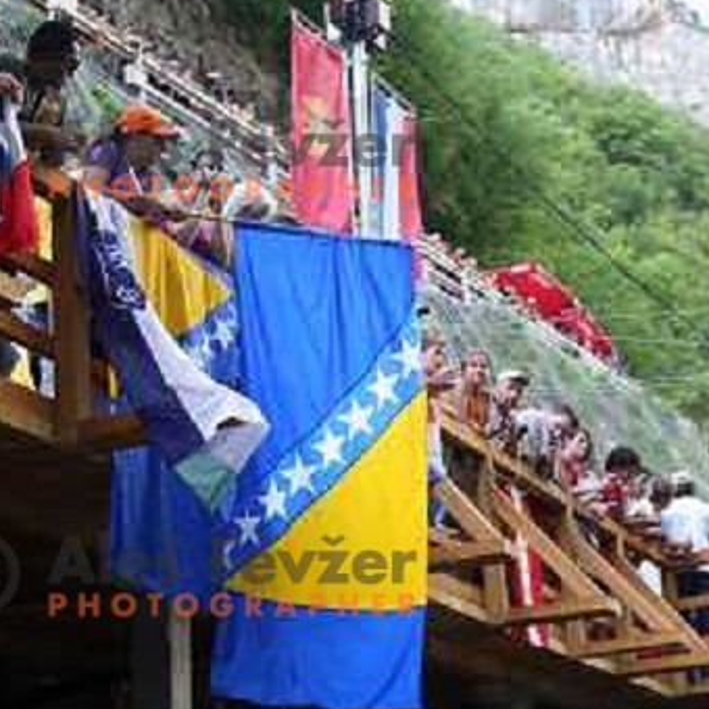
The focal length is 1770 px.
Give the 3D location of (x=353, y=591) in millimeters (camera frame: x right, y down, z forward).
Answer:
(-4, 942, 7047)

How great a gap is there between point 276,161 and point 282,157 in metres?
0.51

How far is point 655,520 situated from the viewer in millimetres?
11313

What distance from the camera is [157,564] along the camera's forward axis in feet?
21.6

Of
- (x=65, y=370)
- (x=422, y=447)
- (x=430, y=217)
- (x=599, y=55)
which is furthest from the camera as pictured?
(x=599, y=55)

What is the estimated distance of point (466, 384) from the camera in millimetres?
9857

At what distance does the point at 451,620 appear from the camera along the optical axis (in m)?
8.88

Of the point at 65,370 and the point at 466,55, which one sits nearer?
the point at 65,370

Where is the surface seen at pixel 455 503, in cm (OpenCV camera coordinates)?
(48, 71, 838)

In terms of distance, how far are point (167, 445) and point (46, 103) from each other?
137 centimetres

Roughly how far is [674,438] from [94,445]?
23125 mm

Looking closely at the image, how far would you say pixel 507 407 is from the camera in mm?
9961

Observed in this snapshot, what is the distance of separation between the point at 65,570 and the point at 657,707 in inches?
241

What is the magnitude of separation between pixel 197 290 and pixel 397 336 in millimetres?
1182

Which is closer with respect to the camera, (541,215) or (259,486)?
(259,486)

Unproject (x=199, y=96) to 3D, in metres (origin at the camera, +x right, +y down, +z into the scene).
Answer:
(-1.76, -2.92, 20.15)

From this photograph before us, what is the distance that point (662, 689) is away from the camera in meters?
11.5

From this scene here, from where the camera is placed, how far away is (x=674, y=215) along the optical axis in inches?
1782

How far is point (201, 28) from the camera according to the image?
94.4ft

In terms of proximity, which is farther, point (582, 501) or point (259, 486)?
point (582, 501)

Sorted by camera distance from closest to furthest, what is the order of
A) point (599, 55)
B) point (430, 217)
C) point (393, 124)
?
point (393, 124)
point (430, 217)
point (599, 55)

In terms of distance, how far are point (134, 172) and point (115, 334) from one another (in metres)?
0.92

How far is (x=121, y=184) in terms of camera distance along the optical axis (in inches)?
256
